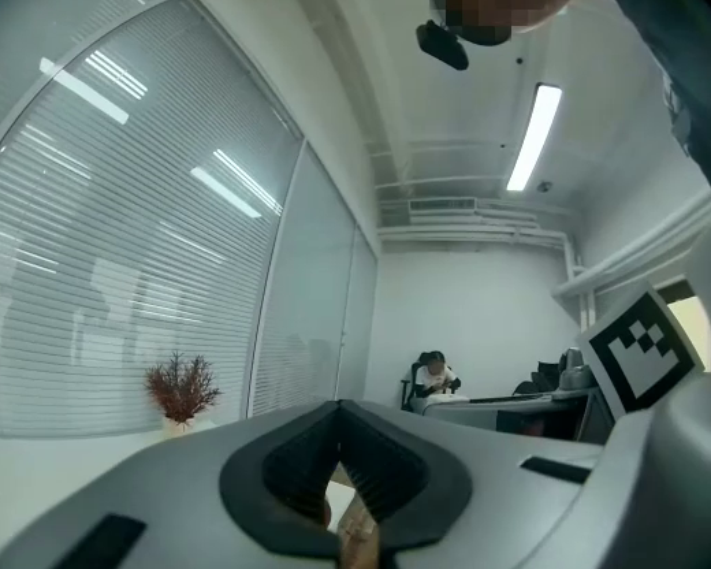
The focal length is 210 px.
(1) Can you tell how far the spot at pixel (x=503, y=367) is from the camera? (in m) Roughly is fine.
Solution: about 2.32 m
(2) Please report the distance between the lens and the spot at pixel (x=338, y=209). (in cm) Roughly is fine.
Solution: about 174 cm
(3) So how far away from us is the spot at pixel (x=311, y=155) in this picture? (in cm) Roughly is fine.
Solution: about 131 cm
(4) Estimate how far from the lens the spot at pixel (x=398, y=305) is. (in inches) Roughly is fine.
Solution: about 113 in
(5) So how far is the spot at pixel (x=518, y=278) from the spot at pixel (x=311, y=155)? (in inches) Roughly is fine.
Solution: about 122 in
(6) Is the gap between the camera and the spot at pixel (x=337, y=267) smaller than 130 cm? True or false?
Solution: false
